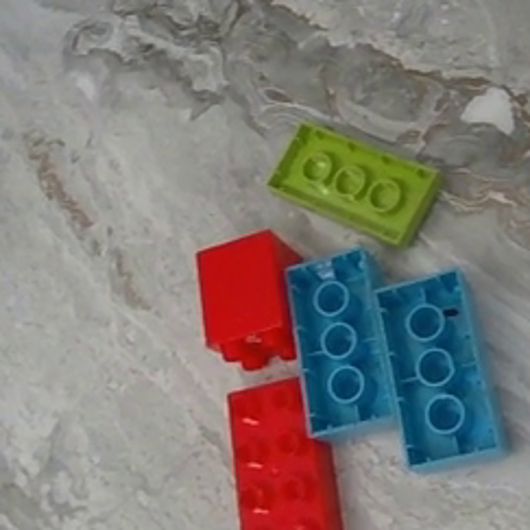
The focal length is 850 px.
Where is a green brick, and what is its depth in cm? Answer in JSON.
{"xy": [354, 182], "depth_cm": 33.4}
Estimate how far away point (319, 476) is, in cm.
29.3
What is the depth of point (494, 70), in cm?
33.7
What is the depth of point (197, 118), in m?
0.384
